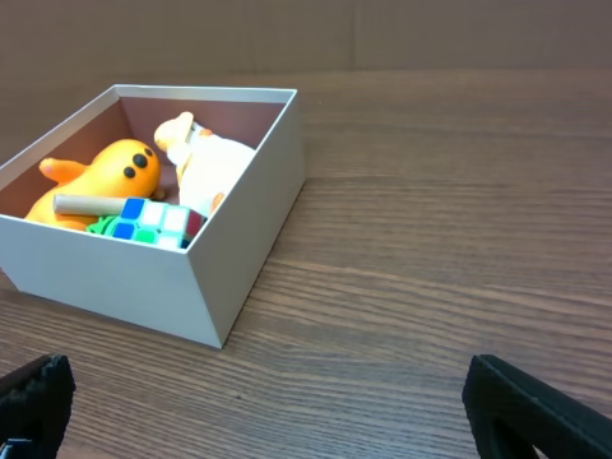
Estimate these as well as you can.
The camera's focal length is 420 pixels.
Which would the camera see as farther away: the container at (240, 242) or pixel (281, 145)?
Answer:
Pixel (281, 145)
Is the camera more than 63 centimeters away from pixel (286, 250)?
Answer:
No
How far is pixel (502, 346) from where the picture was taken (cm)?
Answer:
26.0 centimeters
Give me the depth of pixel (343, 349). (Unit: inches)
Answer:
10.4 inches
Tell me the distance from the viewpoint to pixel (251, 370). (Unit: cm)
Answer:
25.6 centimeters
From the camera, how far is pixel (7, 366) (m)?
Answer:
0.265 meters
